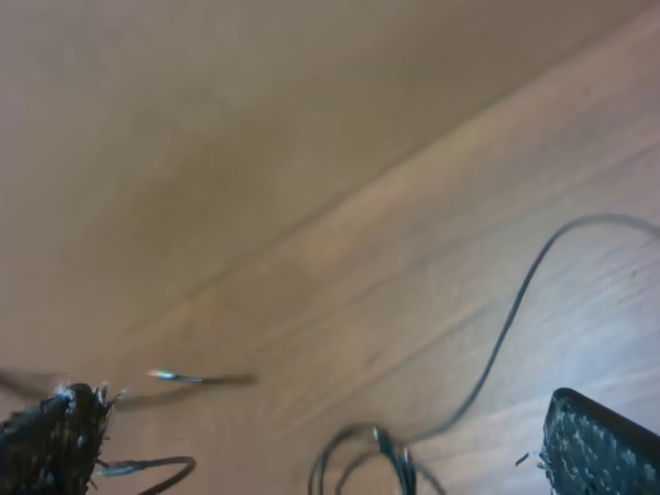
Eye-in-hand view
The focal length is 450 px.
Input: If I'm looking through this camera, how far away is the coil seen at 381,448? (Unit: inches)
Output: 22.3in
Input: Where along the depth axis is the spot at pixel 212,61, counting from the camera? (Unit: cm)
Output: 47.1cm
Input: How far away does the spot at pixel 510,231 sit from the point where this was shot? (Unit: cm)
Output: 55.5cm
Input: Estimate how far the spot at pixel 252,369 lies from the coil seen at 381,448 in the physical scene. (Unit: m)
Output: 0.253m
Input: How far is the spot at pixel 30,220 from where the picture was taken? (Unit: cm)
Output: 60.3cm
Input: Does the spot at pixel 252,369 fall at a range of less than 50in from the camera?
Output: yes
